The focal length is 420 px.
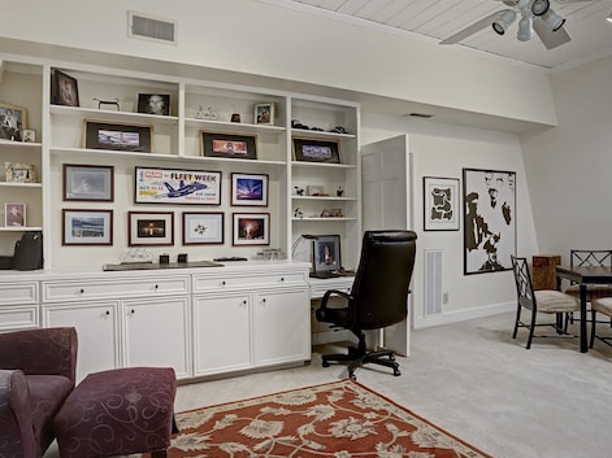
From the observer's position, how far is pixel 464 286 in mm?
5215

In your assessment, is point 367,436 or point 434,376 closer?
point 367,436

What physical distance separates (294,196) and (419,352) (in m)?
1.87

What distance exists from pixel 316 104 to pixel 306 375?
2.53m

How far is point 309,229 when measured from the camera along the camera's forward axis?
4.30 metres

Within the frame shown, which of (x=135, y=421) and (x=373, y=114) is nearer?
(x=135, y=421)

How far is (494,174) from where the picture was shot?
18.0ft

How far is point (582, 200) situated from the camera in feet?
16.8

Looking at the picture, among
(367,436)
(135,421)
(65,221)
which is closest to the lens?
(135,421)

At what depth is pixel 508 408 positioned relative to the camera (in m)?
2.75

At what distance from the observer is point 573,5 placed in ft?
11.7

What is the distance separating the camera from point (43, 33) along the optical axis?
9.12ft

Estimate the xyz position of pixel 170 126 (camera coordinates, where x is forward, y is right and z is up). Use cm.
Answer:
(362, -115, 88)

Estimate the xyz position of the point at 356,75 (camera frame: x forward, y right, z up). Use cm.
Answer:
(383, 47, 140)

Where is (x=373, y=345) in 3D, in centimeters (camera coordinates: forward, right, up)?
(400, 64, -110)

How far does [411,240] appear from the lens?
3269mm

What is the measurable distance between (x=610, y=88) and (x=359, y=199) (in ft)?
10.3

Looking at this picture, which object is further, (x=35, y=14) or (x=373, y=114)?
(x=373, y=114)

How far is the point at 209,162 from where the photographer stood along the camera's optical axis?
3.78 meters

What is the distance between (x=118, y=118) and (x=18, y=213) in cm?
102

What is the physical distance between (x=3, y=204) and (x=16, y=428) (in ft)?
7.10

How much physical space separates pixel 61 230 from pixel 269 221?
172 centimetres

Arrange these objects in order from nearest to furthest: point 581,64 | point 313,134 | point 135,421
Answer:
point 135,421
point 313,134
point 581,64
